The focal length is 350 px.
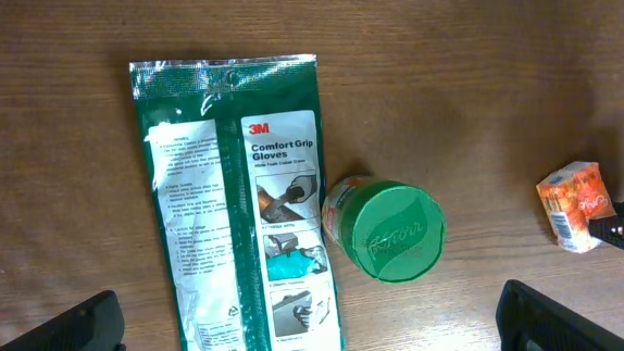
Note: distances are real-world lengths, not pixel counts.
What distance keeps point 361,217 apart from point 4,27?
286 millimetres

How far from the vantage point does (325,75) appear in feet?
0.973

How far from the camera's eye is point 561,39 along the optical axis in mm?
338

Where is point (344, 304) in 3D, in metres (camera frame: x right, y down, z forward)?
(0.029, 0.116, 0.315)

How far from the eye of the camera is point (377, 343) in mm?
324

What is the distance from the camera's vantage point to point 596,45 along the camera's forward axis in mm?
346

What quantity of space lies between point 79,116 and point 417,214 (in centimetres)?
25.6

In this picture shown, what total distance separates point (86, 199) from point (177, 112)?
9.9cm

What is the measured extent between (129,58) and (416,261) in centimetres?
25.6

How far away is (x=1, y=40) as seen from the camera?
0.812 ft

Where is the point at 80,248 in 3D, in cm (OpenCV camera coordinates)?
(-18.1, 5.7, 26.7)

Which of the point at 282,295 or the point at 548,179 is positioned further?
the point at 548,179

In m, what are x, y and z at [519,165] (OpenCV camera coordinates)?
(0.196, -0.009, 0.339)

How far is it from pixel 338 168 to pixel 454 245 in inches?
5.30

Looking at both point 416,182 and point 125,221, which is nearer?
point 125,221

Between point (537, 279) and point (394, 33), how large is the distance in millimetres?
278

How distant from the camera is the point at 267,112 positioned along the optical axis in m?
0.279

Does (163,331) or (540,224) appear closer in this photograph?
(163,331)

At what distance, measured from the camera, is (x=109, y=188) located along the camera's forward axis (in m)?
0.269

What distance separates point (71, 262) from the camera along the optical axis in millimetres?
266

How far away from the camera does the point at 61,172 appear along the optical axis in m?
0.261
